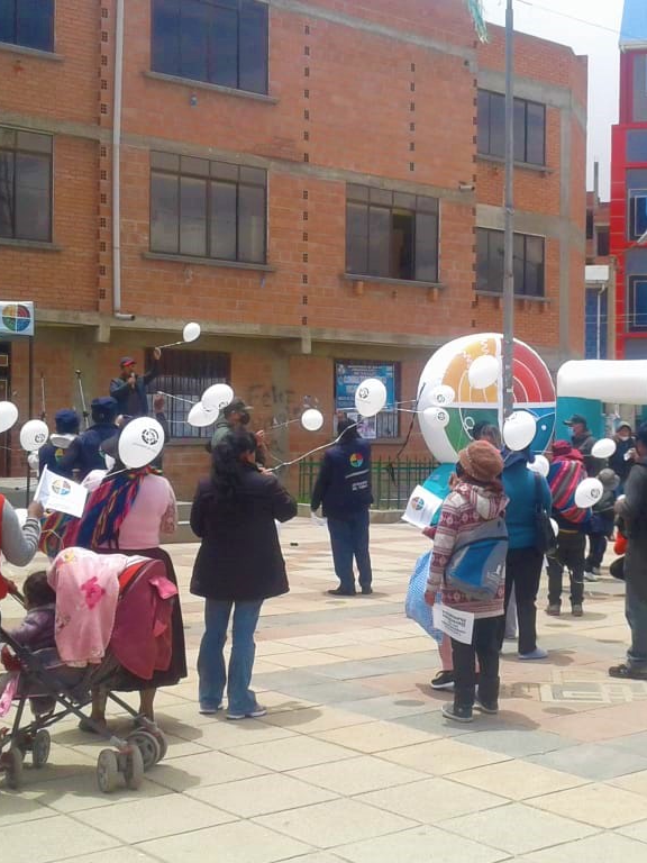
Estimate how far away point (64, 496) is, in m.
6.680
